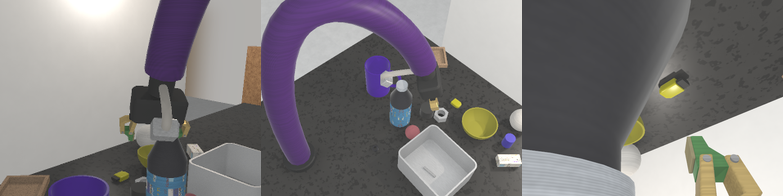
- At what distance from the camera does the ball @ (630, 159) appear (cm)?
- 36.4 cm.
- If I'm looking through this camera, how far away is the spot at (780, 10) (cm)?
- 19.6 cm.
- How far is the ball @ (630, 159) away from the plug @ (673, 87) (cm)?
- 17.7 cm.
- how far is the spot at (780, 10) from the spot at (680, 188) in real life
[cm]
- 70.6 cm.
- Give me the depth of the spot at (715, 85). [cm]
- 28.2 cm.
